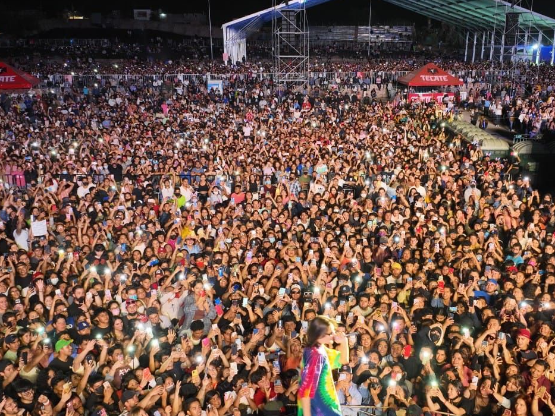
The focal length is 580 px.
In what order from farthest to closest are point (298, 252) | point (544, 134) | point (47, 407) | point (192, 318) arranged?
point (544, 134), point (298, 252), point (192, 318), point (47, 407)

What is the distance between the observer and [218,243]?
9.41m

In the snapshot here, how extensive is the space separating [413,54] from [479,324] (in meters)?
51.2

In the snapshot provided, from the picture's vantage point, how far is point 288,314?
7.02 m

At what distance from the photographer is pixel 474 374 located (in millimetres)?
5582

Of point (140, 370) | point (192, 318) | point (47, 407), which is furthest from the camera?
point (192, 318)

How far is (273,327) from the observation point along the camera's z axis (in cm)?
697

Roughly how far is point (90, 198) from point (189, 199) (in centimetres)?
192

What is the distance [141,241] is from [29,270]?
169cm

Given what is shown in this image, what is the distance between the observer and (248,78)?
30.8 m

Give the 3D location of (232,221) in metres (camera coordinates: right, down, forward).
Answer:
(-0.78, 0.25, 10.44)

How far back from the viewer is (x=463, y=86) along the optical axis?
94.8 feet

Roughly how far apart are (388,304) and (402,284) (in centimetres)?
113

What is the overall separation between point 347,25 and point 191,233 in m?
65.5

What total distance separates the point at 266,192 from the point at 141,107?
534 inches

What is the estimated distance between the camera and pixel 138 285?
7989mm

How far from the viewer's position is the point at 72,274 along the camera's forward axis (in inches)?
350

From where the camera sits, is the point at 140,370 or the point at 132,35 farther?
the point at 132,35

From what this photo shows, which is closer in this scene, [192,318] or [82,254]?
[192,318]

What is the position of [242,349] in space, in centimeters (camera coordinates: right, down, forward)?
(-38, 155, 631)

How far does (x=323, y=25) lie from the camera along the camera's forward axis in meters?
70.2

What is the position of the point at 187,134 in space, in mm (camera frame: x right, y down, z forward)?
(-2791, -2301, 18740)

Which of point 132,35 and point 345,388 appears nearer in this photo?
point 345,388
